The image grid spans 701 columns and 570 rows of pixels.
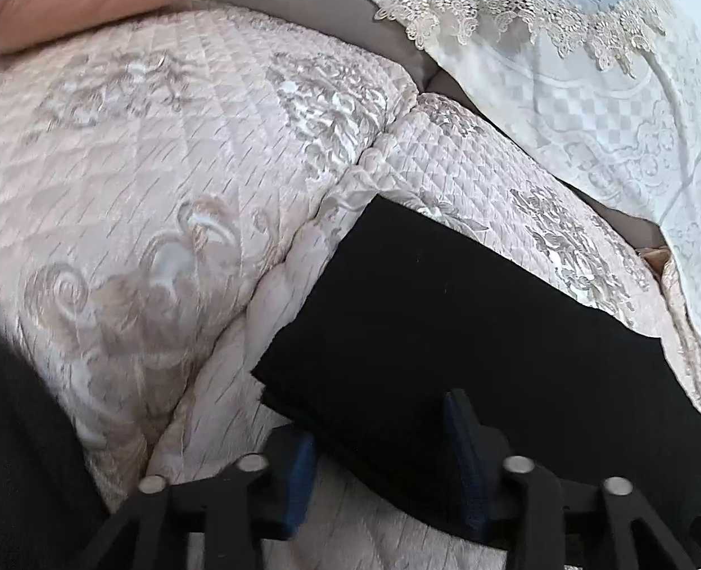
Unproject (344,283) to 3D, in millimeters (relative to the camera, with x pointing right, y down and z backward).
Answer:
(-3, -1, -160)

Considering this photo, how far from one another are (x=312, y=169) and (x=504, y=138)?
15.13 inches

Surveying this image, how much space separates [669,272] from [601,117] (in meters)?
0.320

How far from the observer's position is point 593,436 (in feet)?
0.491

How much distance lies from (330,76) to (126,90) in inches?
9.27

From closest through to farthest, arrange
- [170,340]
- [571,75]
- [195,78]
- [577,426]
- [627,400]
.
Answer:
[170,340] → [577,426] → [627,400] → [195,78] → [571,75]

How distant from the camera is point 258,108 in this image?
0.766ft

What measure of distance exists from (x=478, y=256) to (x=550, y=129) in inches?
16.03

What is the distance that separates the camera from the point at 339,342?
0.138 meters

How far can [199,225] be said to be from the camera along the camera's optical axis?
153 millimetres

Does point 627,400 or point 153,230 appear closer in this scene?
point 153,230

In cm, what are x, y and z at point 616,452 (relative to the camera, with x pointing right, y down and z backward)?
(16.4, 10.3, -14.8)

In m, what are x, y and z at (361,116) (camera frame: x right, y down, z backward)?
(0.008, -0.173, -0.325)

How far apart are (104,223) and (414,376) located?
0.149 metres

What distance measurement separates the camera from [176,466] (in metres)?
0.101

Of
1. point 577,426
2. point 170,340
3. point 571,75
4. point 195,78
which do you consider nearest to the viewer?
point 170,340

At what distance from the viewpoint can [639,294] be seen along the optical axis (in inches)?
14.04

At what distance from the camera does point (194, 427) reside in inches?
4.40

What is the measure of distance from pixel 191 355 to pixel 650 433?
0.307 meters

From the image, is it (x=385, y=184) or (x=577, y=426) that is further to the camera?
(x=385, y=184)

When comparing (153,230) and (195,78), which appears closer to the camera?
(153,230)

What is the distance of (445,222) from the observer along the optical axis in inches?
9.21

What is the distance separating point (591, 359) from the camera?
190mm
